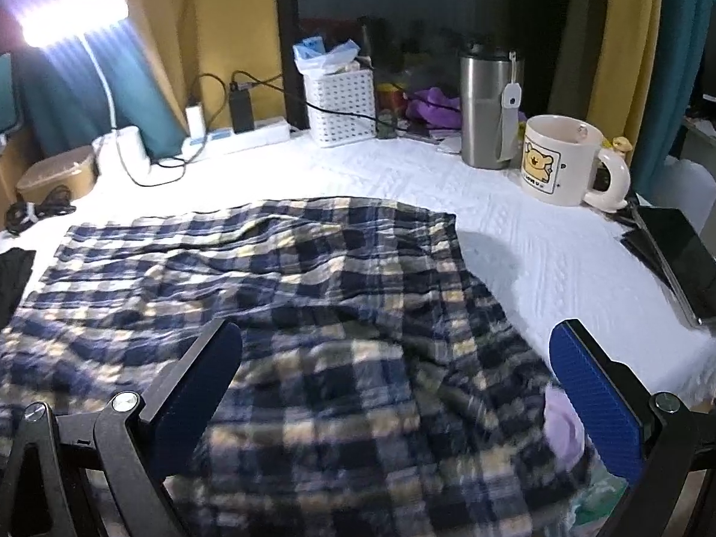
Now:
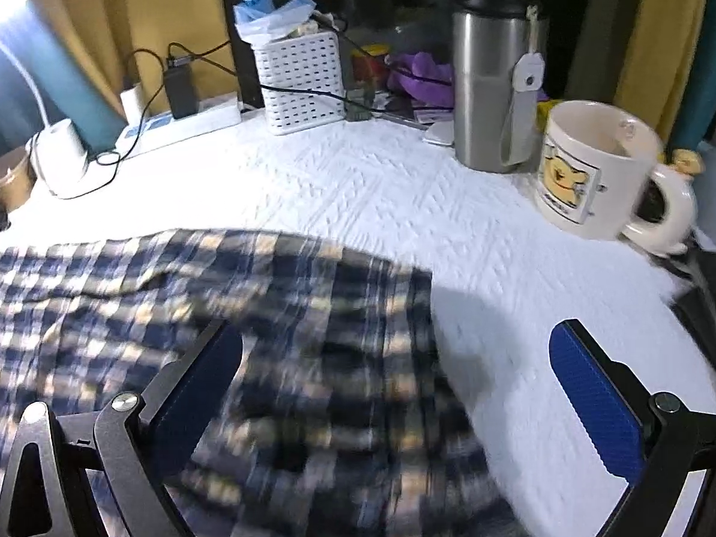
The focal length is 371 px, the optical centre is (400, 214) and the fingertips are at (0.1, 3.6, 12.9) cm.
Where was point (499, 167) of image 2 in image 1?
[494, 164]
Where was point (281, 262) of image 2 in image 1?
[355, 213]
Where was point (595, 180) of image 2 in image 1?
[558, 161]
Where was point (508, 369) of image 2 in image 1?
[509, 269]
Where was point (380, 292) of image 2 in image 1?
[425, 224]
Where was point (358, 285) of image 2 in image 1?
[411, 221]
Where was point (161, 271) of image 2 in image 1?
[260, 222]
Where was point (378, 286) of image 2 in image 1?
[423, 221]
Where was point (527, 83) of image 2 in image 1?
[511, 103]
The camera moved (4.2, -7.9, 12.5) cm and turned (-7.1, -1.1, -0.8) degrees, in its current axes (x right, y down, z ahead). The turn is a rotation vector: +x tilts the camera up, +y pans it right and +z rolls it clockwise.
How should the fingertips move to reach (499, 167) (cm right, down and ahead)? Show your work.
Same point in image 1: (494, 164)
Lens distortion: small
Corrected for the turn = (494, 164) rotated by (7.1, 1.1, 0.8) degrees = (505, 117)
Disparity in y = 117 − 167 = -50 px
Pixels from centre = 117 − 214 = -97 px
Depth = (focal length × move down − pixels from centre × move ahead) ÷ disparity = (371 × (-7.9) − (-97) × 12.5) ÷ (-50) = (-2930.9 − (-1212.5)) ÷ (-50) = -1718.4 ÷ (-50) = 34.4 cm
Right of the camera ≈ 9.5 cm
Down from the camera ≈ -4.4 cm
From the fingertips = (right, down, depth) − fingertips = (9.5, -4.4, 34.4) − (0.1, 3.6, 12.9) = (9.4, -8.0, 21.5) cm
Would the fingertips close on that exact spot? no
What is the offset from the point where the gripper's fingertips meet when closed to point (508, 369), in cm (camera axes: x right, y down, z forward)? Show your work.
Same point in image 1: (509, 269)
Lens distortion: too large to triangulate
Depth ≈ 19.9 cm
Right of the camera ≈ 6.4 cm
Down from the camera ≈ 9.1 cm
From the fingertips = (right, down, depth) − fingertips = (6.4, 9.1, 19.9) − (0.1, 3.6, 12.9) = (6.3, 5.5, 7.0) cm
Would the fingertips close on that exact spot? no
